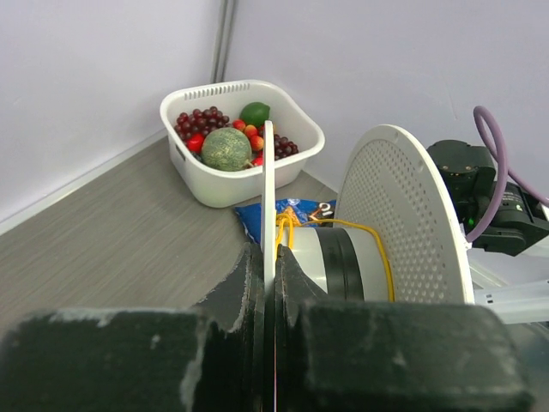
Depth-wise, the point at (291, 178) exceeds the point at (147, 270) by 21.7 centimetres.
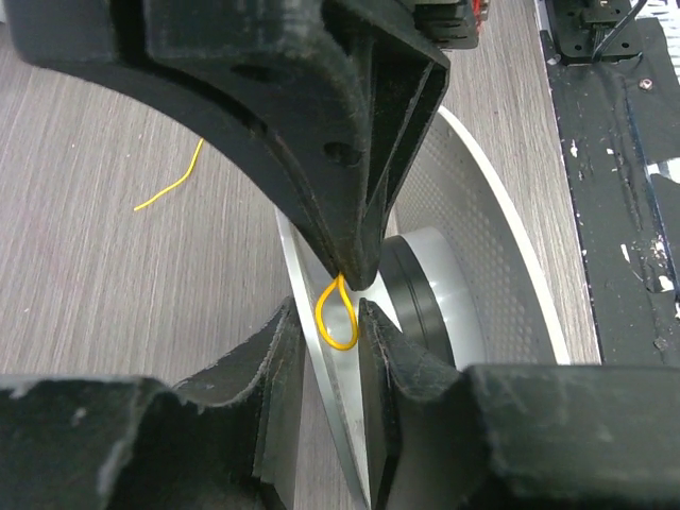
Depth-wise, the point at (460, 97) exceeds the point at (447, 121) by 21.4 centimetres.
